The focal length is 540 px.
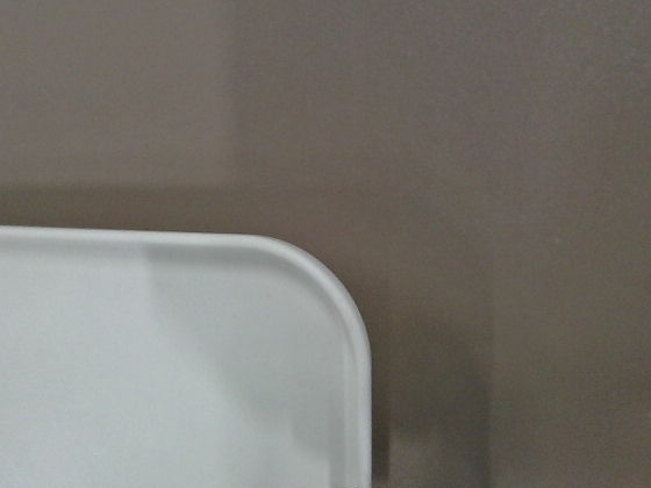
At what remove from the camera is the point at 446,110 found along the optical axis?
14.4cm

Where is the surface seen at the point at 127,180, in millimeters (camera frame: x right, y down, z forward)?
(-67, -22, 182)

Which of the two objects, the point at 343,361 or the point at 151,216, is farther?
the point at 151,216

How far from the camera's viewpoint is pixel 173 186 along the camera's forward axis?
0.578 ft

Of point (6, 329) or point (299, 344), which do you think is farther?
point (6, 329)

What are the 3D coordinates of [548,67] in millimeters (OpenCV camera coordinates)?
(56, -44, 134)

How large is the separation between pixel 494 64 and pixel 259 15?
0.068 metres

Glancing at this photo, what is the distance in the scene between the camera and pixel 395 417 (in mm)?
167

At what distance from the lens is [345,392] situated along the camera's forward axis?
0.517ft

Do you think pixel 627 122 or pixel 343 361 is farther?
pixel 343 361

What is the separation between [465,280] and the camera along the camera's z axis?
0.152 meters

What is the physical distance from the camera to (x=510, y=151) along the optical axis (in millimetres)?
141

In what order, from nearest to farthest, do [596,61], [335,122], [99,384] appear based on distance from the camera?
[596,61], [335,122], [99,384]

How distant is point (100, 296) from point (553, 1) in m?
0.156

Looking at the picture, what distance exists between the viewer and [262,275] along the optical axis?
162 millimetres

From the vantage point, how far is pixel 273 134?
161 mm

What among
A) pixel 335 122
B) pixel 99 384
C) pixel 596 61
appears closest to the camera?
pixel 596 61

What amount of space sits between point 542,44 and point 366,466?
12.2 cm

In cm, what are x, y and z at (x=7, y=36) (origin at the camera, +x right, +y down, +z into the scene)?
(-11.2, -7.3, 18.6)

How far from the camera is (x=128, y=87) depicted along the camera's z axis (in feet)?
0.571

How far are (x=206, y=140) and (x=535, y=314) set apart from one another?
0.110 metres

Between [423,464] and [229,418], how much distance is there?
0.201 feet

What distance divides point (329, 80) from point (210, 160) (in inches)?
1.81
